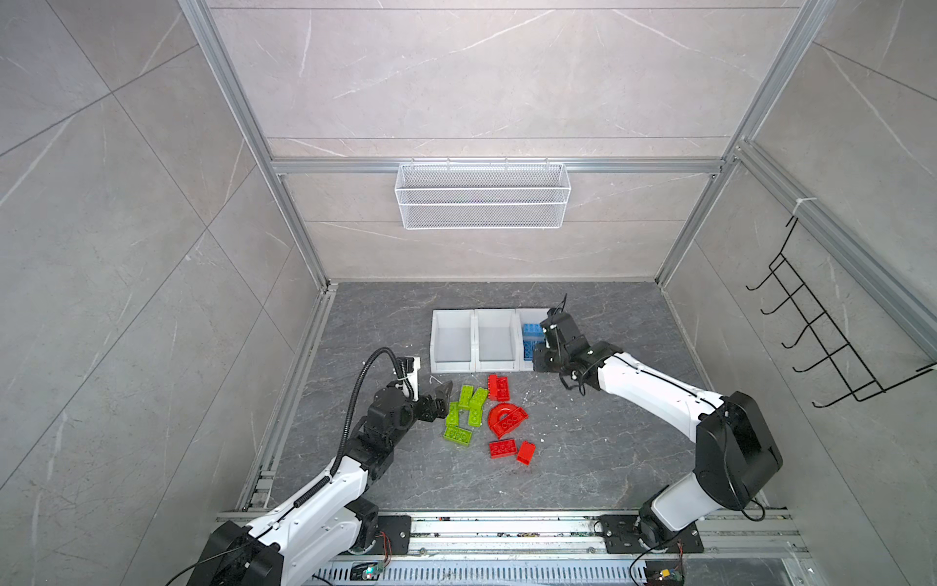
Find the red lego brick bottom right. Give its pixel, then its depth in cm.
(526, 453), 86.3 cm
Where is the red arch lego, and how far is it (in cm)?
(504, 418), 89.4 cm
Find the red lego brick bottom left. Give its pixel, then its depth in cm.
(497, 449), 85.4 cm
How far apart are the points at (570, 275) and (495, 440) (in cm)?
65.8
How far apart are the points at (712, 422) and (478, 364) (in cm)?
59.7
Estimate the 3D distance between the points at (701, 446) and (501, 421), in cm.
50.1
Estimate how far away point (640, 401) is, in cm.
55.4
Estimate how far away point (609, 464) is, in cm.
84.8
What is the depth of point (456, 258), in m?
1.193
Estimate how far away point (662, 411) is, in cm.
52.1
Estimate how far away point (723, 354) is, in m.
0.988
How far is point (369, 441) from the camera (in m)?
0.656
